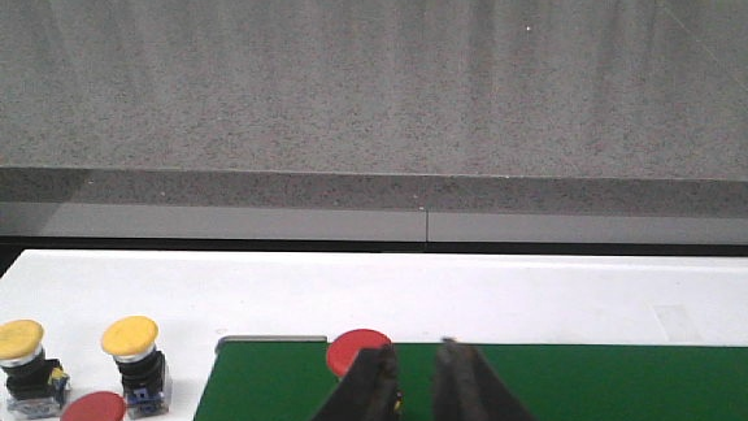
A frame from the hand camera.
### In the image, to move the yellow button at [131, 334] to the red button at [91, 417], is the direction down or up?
Down

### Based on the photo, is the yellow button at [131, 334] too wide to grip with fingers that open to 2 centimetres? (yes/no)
Yes

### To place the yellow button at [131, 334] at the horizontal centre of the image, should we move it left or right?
Right

